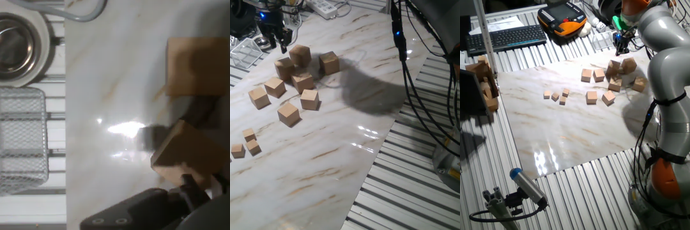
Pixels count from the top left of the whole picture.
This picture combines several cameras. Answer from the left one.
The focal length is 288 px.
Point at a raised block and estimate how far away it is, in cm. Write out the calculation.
Location: (188, 153)
Opposite edges: (173, 183), (205, 135)
Size in the image = sqrt((205 - 173)**2 + (183 - 135)**2) = 58 px
True size ~ 5.9 cm
Depth = focal length * true size / size in the image = 288 * 5.9 / 58 = 29.3 cm
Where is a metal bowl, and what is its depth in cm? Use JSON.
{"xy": [1, 41], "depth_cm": 33.8}
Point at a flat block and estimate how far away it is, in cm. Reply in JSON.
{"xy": [197, 66], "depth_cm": 29.1}
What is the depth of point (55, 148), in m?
0.356
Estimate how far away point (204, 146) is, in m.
0.297
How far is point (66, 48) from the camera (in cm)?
34.9
